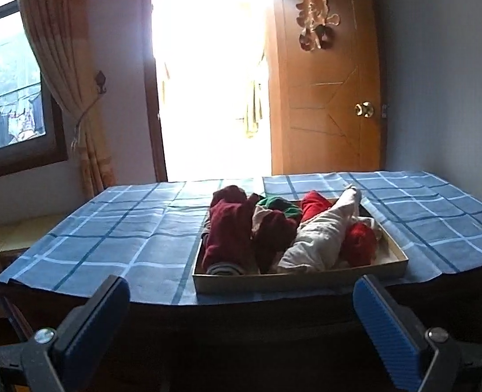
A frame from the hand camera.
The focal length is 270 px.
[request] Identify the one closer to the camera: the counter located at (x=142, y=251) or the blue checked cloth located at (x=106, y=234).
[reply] The counter
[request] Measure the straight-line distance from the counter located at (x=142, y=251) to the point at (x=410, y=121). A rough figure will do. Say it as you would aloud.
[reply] One hundred three centimetres
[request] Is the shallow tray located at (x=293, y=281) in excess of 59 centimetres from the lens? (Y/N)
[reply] N
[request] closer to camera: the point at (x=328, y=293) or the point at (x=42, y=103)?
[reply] The point at (x=328, y=293)
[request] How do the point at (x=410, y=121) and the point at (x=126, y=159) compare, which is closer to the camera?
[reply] The point at (x=410, y=121)
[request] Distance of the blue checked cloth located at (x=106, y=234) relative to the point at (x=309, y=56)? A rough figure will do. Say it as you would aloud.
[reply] One hundred twenty-four centimetres
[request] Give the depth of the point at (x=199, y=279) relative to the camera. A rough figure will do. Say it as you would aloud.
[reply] Thirty-three centimetres
